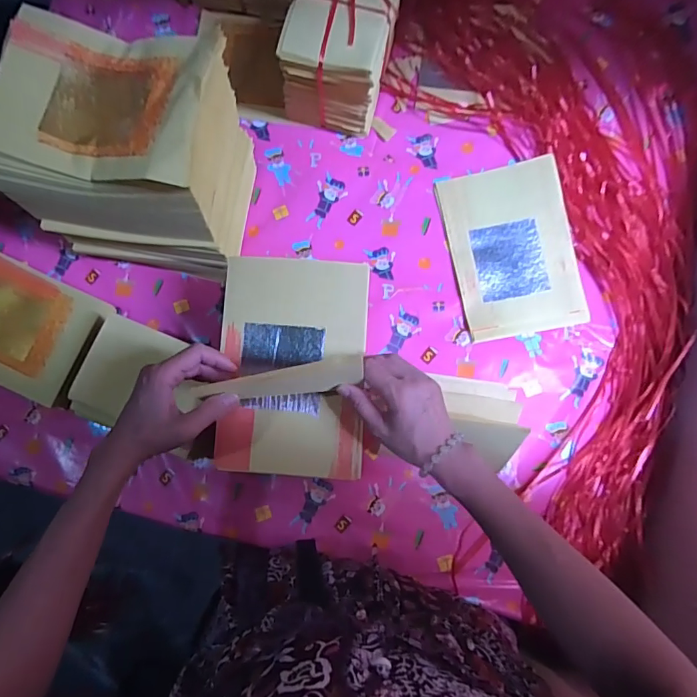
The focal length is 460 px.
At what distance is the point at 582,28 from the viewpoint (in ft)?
2.365

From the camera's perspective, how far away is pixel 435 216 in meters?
0.687

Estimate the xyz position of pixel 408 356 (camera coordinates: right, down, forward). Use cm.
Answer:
(7.9, 1.3, 65.1)

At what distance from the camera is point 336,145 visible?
27.52 inches

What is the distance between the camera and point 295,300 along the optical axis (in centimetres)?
51.1

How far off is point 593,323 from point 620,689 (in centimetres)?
45.6

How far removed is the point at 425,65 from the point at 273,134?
0.244 m

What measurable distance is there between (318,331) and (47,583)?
337 mm

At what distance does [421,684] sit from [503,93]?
0.730 meters

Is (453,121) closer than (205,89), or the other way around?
(205,89)

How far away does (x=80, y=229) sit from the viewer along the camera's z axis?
55.7 cm

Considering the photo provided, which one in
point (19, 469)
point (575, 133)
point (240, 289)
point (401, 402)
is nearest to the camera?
point (401, 402)

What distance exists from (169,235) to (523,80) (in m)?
0.533

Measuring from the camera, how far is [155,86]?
1.498ft

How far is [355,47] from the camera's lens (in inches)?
22.96

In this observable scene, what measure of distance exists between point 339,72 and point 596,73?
1.288ft

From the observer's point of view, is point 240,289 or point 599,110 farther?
point 599,110

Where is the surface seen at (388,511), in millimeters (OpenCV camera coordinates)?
(51, 218, 610)

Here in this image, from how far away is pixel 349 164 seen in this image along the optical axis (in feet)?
2.277

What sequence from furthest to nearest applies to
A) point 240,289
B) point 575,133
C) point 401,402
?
1. point 575,133
2. point 240,289
3. point 401,402

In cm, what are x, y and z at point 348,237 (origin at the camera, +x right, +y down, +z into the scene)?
(-0.4, -15.8, 67.9)

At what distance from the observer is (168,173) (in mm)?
428

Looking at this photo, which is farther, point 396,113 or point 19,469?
point 396,113
